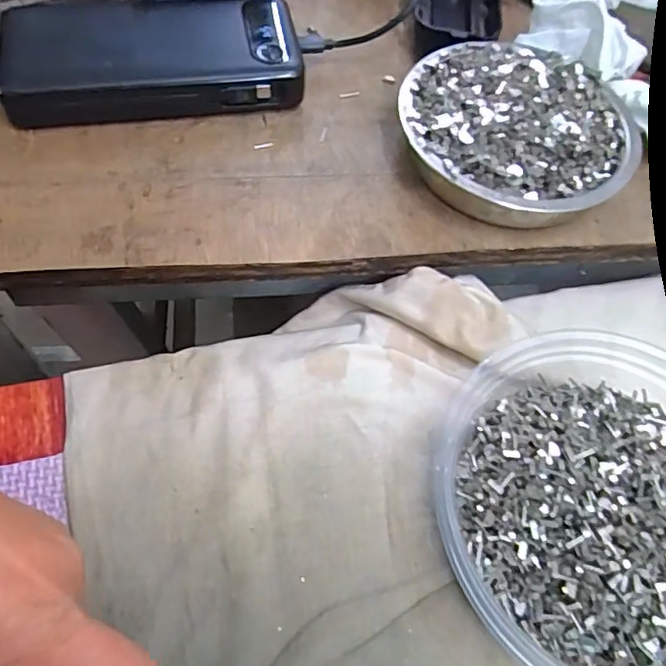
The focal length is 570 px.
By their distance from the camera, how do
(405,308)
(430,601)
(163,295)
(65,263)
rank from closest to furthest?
(430,601) < (65,263) < (405,308) < (163,295)

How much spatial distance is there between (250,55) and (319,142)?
0.186ft

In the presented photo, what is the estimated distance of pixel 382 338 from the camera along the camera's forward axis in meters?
0.285

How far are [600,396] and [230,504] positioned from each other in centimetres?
16.4

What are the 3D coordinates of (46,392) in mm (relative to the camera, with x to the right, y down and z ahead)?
(-134, 28, 265)

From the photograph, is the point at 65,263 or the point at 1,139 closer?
the point at 65,263

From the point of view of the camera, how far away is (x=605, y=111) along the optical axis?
30.5cm

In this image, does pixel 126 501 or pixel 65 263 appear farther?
pixel 65 263

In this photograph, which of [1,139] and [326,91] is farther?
[326,91]

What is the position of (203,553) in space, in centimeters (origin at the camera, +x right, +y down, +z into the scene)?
(-5.2, 8.8, 22.4)

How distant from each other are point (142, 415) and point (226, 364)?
45 millimetres

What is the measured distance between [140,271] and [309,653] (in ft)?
0.580

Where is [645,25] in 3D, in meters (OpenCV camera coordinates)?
(0.194, -0.191, 0.351)

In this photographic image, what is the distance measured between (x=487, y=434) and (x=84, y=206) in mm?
215

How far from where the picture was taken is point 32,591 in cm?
16.2

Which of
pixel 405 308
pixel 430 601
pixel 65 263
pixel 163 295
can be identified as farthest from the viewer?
pixel 163 295

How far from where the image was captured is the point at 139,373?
0.268 metres

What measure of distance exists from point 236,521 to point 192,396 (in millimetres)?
62

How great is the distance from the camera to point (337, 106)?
325mm

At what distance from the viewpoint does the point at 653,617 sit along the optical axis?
19.8 cm

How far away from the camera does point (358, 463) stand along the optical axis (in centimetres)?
24.8

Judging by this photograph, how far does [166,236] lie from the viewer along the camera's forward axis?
271 mm

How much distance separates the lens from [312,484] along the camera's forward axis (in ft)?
0.796
